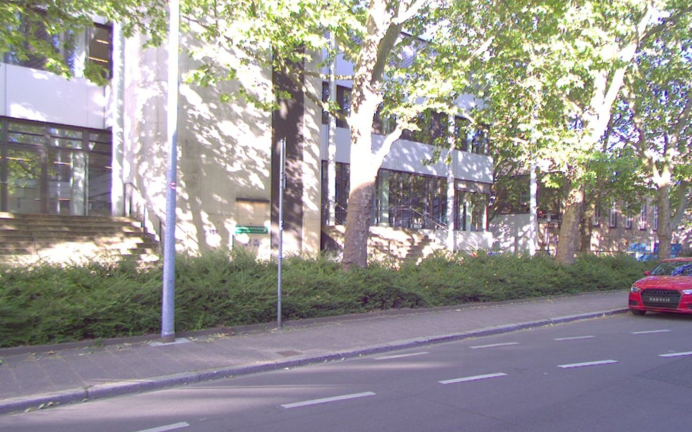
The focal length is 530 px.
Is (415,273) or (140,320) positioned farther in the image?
(415,273)

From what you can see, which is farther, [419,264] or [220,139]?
[220,139]

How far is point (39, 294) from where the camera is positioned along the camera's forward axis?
799 centimetres

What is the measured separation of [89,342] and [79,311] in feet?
1.46

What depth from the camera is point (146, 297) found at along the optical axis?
27.5 ft

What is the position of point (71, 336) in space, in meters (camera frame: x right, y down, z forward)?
(-3.80, 1.62, 7.35)

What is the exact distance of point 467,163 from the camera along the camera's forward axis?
3317 cm

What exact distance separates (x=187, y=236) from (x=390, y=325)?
662 centimetres

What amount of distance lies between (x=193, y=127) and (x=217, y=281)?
8748 mm

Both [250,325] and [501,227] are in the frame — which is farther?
[501,227]

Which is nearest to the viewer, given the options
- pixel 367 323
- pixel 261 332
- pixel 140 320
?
pixel 140 320

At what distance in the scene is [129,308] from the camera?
7979 mm

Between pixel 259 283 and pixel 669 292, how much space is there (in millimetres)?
9364

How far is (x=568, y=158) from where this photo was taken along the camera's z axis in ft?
50.1

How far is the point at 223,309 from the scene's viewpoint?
8985 millimetres

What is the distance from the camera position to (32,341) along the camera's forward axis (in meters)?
7.08

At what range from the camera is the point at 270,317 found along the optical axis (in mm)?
9416

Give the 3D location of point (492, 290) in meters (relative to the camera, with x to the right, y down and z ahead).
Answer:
(3.75, 1.85, 13.48)

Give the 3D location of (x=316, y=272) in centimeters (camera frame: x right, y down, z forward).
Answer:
(-61, 115, 1106)

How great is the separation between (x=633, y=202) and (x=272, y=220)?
39.6 meters

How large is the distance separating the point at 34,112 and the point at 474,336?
657 inches

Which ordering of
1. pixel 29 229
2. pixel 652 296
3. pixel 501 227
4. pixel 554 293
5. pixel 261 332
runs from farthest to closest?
pixel 501 227
pixel 554 293
pixel 29 229
pixel 652 296
pixel 261 332

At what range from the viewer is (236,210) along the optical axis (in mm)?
17803
